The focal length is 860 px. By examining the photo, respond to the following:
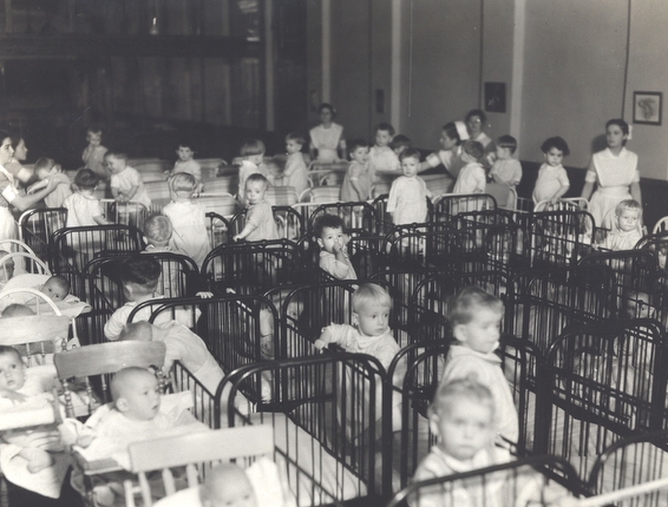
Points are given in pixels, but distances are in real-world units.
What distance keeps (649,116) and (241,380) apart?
857 cm

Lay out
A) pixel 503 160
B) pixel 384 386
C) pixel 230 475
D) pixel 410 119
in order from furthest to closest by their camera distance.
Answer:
pixel 410 119
pixel 503 160
pixel 384 386
pixel 230 475

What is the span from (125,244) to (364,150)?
135 inches

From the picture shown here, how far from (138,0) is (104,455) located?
17.1 metres

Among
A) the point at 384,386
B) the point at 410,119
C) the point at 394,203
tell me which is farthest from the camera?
the point at 410,119

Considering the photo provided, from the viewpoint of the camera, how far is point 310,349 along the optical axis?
5.83m

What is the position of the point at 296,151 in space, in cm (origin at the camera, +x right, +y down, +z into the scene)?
(-51, -140, 1172)

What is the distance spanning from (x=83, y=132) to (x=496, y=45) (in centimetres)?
976

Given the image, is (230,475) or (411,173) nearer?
(230,475)

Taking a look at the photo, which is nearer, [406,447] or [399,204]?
[406,447]

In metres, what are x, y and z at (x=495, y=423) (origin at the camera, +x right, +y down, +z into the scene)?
(0.66, 0.70, 3.49)

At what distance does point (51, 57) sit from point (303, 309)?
14.0 metres

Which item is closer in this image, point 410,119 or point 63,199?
point 63,199

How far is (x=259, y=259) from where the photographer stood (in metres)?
8.61

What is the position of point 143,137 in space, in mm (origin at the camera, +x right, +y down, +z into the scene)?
(-4336, -2645, 19532)

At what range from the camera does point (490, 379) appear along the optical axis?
3.92 meters

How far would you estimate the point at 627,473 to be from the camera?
15.9 feet

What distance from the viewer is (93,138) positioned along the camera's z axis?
1323 cm

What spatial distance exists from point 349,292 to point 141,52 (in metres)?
14.8

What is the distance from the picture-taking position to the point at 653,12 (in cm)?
1067

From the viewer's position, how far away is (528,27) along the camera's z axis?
13.2 m

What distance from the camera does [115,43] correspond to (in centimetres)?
1884

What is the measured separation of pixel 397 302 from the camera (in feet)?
21.2
